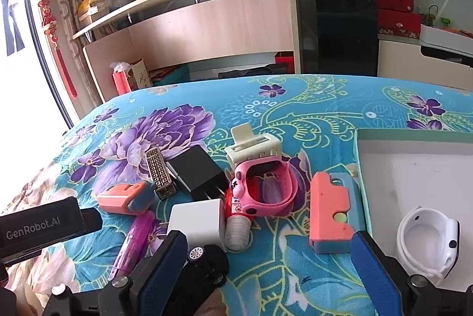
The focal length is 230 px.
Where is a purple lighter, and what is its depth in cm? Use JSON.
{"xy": [135, 246], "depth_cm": 16.9}
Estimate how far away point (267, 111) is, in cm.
31.5
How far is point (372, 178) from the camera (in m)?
0.21
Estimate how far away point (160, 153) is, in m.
0.26
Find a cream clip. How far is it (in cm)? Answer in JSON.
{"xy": [253, 146], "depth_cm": 22.1}
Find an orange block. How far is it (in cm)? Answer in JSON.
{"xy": [331, 213], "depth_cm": 16.5}
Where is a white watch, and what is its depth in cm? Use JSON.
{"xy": [430, 242], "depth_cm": 14.6}
